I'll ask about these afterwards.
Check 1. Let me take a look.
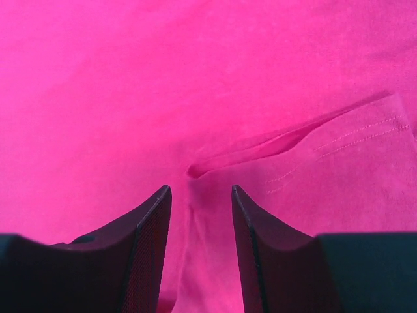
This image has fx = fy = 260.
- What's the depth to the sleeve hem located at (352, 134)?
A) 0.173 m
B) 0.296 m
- A
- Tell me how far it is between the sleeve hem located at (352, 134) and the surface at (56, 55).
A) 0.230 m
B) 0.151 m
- A
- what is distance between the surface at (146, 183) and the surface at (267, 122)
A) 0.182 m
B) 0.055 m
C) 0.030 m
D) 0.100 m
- D
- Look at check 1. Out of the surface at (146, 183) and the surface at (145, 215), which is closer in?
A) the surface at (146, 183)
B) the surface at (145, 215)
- B
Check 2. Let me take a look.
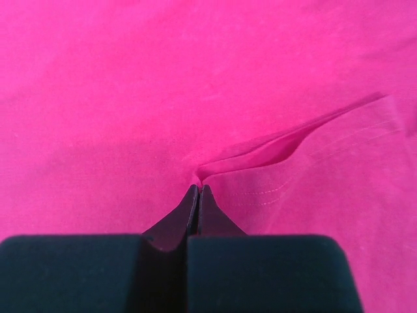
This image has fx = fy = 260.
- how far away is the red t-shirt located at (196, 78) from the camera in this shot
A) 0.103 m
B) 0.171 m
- B
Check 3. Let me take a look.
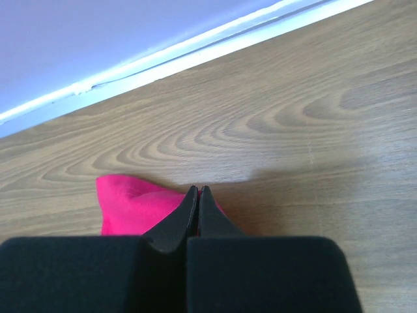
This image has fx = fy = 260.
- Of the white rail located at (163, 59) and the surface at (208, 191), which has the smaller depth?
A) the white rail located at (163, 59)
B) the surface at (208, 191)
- B
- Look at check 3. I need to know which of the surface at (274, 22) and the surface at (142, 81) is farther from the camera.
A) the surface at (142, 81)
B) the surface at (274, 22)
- A
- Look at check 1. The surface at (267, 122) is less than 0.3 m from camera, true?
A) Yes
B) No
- A
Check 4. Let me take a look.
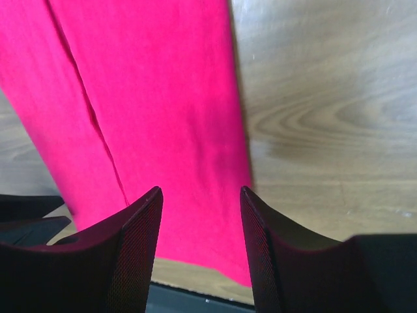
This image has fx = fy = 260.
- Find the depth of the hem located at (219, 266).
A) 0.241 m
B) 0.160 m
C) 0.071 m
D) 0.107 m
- A
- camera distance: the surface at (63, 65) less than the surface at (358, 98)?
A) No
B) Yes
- A
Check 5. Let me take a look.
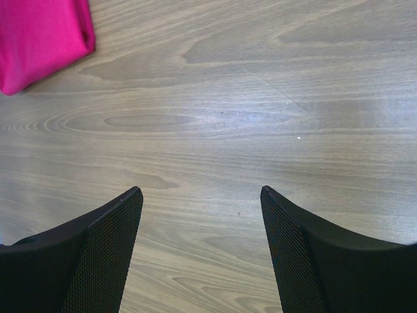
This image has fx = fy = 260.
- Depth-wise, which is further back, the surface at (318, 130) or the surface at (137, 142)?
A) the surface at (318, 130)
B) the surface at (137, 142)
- B
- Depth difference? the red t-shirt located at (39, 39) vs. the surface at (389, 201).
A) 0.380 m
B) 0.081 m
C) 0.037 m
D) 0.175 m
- D
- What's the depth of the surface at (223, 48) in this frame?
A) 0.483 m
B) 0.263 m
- B
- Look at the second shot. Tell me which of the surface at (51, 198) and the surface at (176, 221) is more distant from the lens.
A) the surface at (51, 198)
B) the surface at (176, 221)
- A
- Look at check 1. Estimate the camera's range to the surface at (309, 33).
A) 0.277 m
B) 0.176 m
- B
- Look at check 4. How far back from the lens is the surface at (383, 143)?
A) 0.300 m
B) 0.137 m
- B
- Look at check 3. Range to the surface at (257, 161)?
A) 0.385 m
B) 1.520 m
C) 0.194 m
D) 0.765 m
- C
